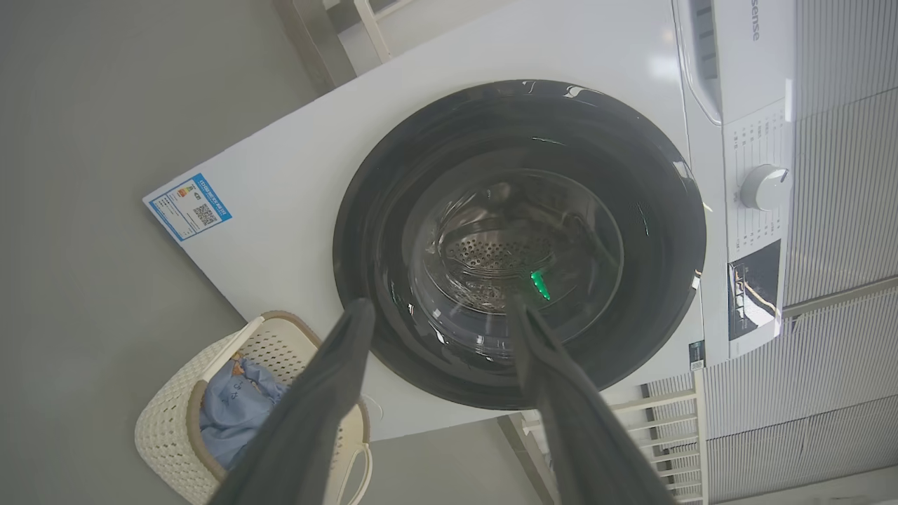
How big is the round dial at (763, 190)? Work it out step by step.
Physical size: about 5.7 cm
Edges: (759, 210), (771, 164)
Apparent size = sqrt((771 - 759)^2 + (210 - 164)^2) = 48 px
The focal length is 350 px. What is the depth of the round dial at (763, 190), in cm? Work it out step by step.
Distance from the camera = focal length * physical size / apparent size = 350 * 5.7 / 48 = 41.6 cm
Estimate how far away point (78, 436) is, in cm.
35.8
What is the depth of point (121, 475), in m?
0.38
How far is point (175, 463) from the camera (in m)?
0.37
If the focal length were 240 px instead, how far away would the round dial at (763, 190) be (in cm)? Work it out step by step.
Distance from the camera = focal length * physical size / apparent size = 240 * 5.7 / 48 = 28.5 cm
